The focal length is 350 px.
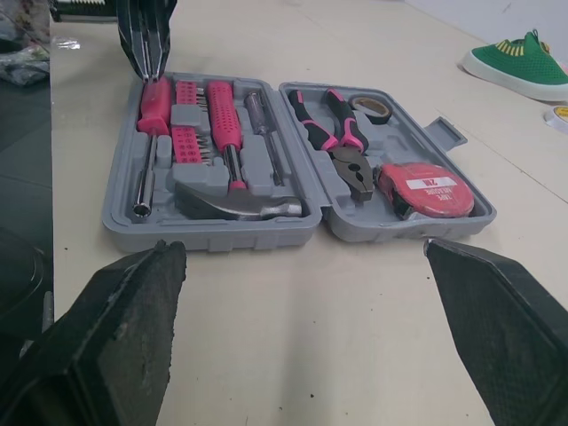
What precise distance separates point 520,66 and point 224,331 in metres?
0.596

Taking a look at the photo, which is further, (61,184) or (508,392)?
(61,184)

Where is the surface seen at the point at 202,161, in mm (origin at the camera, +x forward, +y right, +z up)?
(237, -56, 37)

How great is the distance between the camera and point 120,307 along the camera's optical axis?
6.1 centimetres

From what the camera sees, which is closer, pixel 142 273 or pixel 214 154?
pixel 142 273

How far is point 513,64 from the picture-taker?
0.523 m

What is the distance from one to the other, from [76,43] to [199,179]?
27.1 cm

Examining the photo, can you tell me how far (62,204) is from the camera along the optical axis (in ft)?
0.662

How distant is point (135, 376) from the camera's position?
6.2 cm

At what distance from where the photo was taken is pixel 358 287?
0.202 m

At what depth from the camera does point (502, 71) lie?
0.534 metres

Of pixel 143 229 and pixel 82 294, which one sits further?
pixel 143 229

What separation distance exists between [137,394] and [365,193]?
19.6cm

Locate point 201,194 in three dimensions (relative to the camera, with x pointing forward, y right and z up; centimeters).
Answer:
(20.5, -4.9, 1.2)

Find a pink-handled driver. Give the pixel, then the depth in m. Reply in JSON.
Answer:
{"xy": [153, 100], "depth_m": 0.265}

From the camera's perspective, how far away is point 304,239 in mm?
207

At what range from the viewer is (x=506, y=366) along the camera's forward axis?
0.065 meters

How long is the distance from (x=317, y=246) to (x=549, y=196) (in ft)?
0.831
